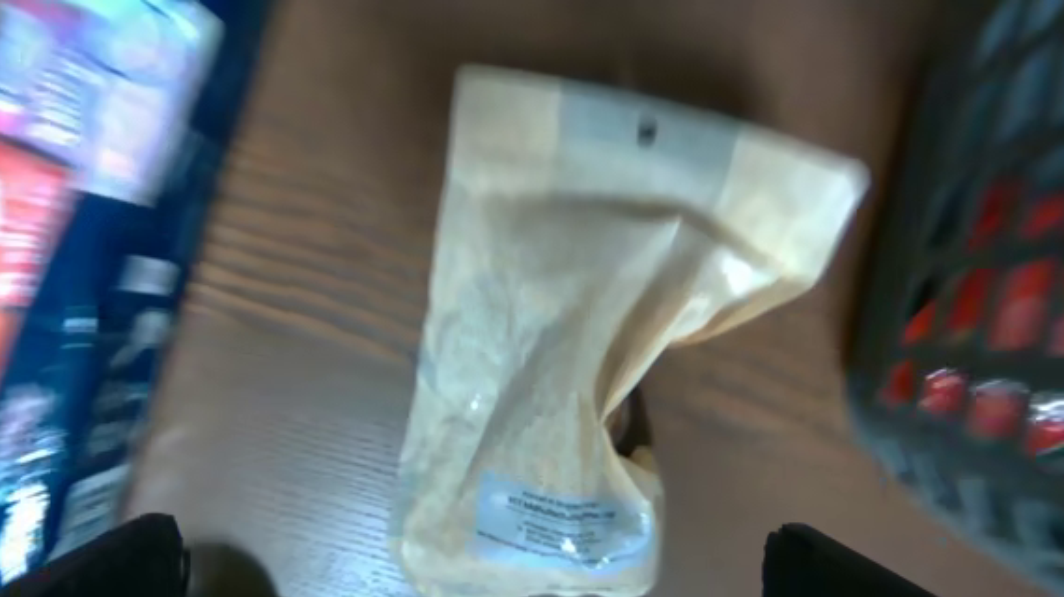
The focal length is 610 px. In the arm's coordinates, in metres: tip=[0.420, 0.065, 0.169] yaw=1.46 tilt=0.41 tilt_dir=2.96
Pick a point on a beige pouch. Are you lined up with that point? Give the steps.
Beige pouch: pixel (644, 217)
Spot straight below the gripper: (457, 398)
Error right in the picture: about 0.071 m
Error up in the picture: about 0.075 m
Picture right, in the arm's axes = (cos(yaw), sin(yaw)) = (cos(1.46), sin(1.46)) = (0.111, 0.994)
Picture up, in the arm's axes = (-sin(yaw), cos(yaw)) = (-0.994, 0.111)
Move = error right * picture right + error up * picture up = 0.071 * (0.111, 0.994) + 0.075 * (-0.994, 0.111) = (-0.067, 0.079) m
Target = tip + move = (0.420, 0.065) + (-0.067, 0.079) = (0.353, 0.144) m
Distance to move = sqrt((-0.067)^2 + 0.079^2) = 0.104 m
Lined up (within 0.02 m)? 0.104 >= 0.02, so no
